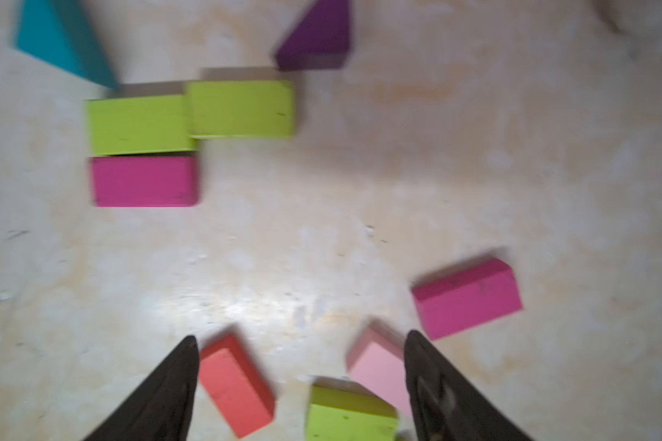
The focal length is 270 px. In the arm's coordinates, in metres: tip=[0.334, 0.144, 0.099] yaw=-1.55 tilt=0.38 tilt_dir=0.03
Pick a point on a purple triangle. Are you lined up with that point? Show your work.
Purple triangle: pixel (319, 28)
Where the gripper would land: (298, 267)
Error right in the picture ~ 0.010 m
Error up in the picture ~ 0.128 m
Picture right, in the arm's axes = (cos(yaw), sin(yaw)) = (cos(-1.55), sin(-1.55)) = (0.021, -1.000)
Picture up, in the arm's axes = (-sin(yaw), cos(yaw)) = (1.000, 0.021)
Move = error right * picture right + error up * picture up = 0.010 * (0.021, -1.000) + 0.128 * (1.000, 0.021) = (0.128, -0.007) m
Goal = tip + move = (0.334, 0.144) + (0.128, -0.007) = (0.462, 0.137) m
Length of the move = sqrt(0.128**2 + (-0.007)**2) = 0.128 m
Lined up (within 0.02 m)? 0.128 >= 0.02, so no
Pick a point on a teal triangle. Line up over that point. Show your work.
Teal triangle: pixel (58, 28)
Where the gripper would land: (298, 267)
Error right in the picture ~ -0.123 m
Error up in the picture ~ 0.128 m
Picture right, in the arm's axes = (cos(yaw), sin(yaw)) = (cos(-1.55), sin(-1.55)) = (0.021, -1.000)
Picture up, in the arm's axes = (-sin(yaw), cos(yaw)) = (1.000, 0.021)
Move = error right * picture right + error up * picture up = -0.123 * (0.021, -1.000) + 0.128 * (1.000, 0.021) = (0.125, 0.126) m
Goal = tip + move = (0.334, 0.144) + (0.125, 0.126) = (0.459, 0.270) m
Length of the move = sqrt(0.125**2 + 0.126**2) = 0.177 m
Lined up already (within 0.02 m)? 0.177 >= 0.02, so no
